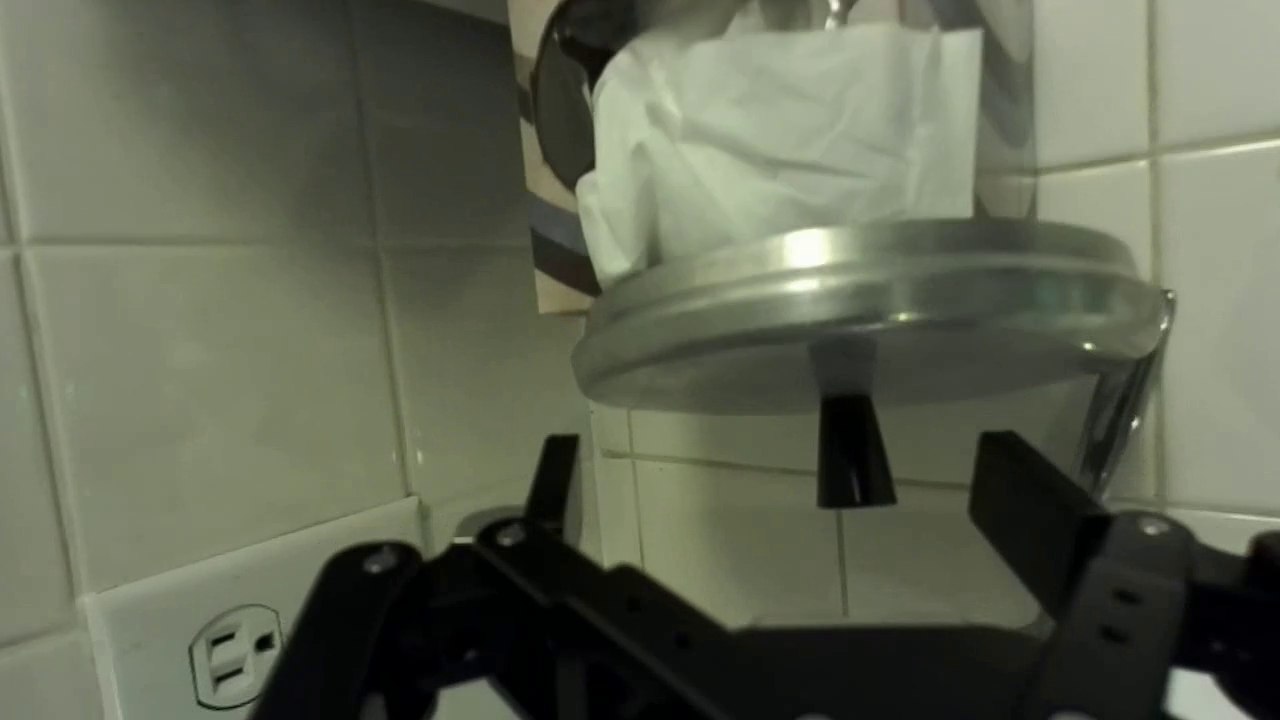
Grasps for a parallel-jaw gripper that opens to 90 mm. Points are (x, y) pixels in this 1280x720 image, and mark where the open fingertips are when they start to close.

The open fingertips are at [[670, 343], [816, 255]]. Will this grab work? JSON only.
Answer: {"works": false, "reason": "too_narrow"}

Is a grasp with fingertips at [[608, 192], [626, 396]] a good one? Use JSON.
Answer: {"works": false, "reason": "slips"}

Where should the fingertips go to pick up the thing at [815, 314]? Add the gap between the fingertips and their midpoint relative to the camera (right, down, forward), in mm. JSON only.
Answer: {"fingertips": [[728, 186], [769, 408]], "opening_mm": 44, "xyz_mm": [21, -13, 144]}

